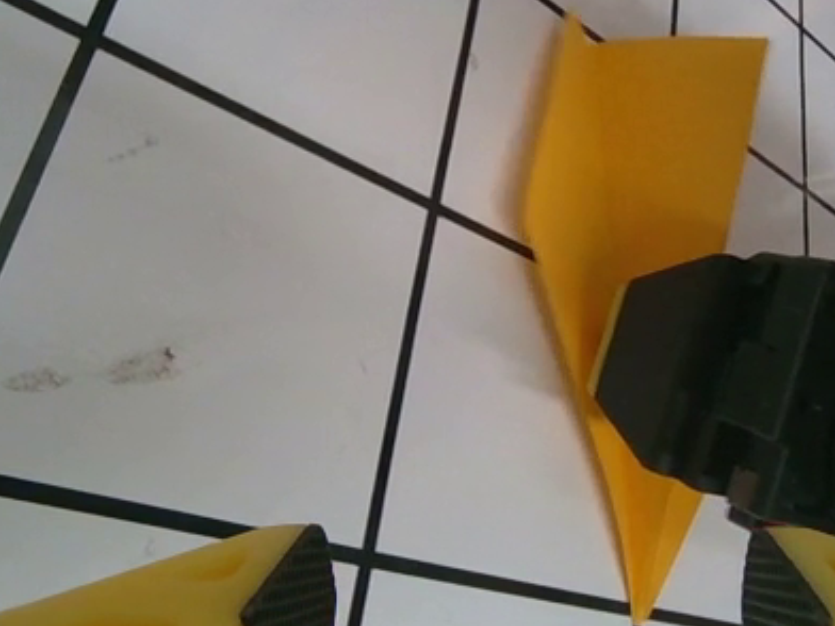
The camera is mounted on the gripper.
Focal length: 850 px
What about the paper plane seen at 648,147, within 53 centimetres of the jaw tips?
yes
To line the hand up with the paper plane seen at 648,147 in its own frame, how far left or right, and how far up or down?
right 4.1 centimetres / down 2.7 centimetres
